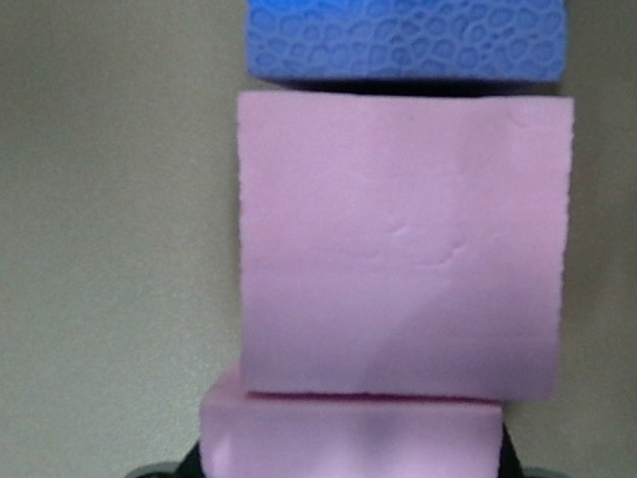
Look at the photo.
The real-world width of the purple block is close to 6.1 cm.
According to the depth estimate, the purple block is 10.8 cm from the camera.
